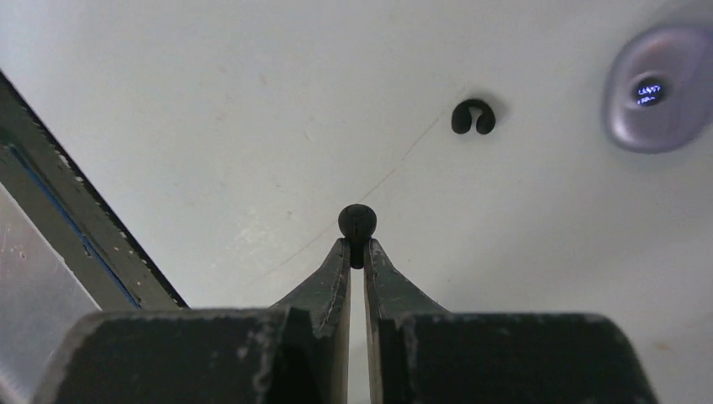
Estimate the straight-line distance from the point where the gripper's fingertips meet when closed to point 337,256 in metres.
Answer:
0.032

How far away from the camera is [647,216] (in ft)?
0.710

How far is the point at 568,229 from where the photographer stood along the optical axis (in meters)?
0.234

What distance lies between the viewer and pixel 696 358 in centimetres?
23.1

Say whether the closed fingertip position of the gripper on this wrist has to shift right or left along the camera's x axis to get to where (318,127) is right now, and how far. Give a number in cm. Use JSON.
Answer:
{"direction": "left", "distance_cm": 3.1}

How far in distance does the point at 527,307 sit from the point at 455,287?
0.171 feet

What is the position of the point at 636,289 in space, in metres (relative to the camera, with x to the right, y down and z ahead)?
(0.179, 0.055, 0.231)

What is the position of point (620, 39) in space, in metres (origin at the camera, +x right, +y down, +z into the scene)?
(0.142, -0.090, 0.195)

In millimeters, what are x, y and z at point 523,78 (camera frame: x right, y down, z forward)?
(99, -75, 217)

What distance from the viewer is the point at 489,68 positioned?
0.727 feet

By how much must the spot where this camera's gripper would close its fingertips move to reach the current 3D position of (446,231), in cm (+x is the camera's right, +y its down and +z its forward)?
(6.4, 0.3, 11.4)

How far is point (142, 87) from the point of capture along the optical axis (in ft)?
1.052

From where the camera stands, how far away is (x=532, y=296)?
0.841 ft

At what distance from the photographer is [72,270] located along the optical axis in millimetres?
438

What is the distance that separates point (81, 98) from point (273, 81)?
0.726ft

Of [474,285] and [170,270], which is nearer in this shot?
[474,285]

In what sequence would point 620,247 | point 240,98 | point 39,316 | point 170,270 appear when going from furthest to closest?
point 39,316, point 170,270, point 240,98, point 620,247

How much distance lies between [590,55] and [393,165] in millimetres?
134

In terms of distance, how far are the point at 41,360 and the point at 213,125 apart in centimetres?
52.7

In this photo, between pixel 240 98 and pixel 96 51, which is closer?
pixel 240 98

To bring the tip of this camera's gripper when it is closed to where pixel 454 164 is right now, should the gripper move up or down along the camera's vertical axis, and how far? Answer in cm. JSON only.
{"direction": "up", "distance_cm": 4.4}

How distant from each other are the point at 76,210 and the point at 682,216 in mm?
543

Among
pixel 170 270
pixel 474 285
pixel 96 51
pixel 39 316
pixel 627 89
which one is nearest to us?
pixel 627 89

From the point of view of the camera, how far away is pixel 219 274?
14.17 inches

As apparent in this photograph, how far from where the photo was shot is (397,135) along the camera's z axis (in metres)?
0.254

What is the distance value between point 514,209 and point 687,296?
0.376 feet

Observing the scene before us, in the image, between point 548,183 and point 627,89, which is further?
point 548,183
